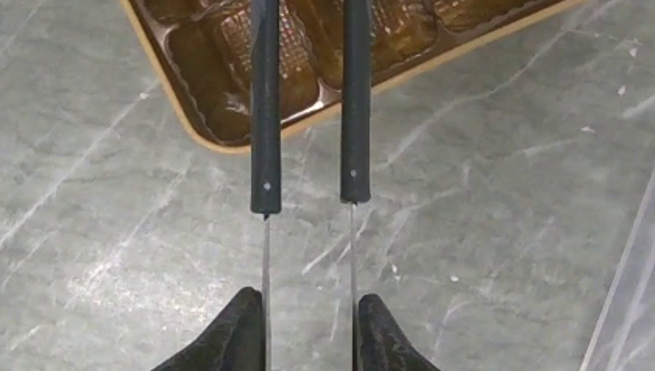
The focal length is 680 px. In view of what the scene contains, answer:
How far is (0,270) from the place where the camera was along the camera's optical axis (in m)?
0.290

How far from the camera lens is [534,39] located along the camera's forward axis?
10.79 inches

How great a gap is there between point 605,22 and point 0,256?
0.271 meters

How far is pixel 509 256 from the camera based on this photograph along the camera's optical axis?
11.38 inches

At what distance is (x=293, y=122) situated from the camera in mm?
226

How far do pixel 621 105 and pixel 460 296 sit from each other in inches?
4.13

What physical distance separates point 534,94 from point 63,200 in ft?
0.660

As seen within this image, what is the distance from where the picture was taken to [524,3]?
8.80 inches

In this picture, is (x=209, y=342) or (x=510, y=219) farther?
(x=510, y=219)

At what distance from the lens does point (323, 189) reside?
284 millimetres

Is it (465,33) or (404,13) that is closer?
(465,33)

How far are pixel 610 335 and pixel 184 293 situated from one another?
190 mm

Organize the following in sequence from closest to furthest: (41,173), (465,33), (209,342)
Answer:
(209,342), (465,33), (41,173)

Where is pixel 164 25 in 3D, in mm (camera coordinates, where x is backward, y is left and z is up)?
(-223, 53, 52)

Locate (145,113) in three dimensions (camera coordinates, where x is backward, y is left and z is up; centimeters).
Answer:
(-27.9, 7.4, 2.9)

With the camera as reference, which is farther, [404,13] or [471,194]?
[471,194]

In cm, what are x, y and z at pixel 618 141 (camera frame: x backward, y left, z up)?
(-28.1, -12.2, 1.8)

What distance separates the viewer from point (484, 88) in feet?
0.910

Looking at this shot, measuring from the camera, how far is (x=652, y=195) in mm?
285

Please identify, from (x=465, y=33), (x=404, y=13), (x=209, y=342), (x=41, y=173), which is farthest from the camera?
(x=41, y=173)

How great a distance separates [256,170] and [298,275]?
0.528 ft

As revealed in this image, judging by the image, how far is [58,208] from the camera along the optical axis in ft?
0.936

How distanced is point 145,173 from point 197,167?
0.071 ft
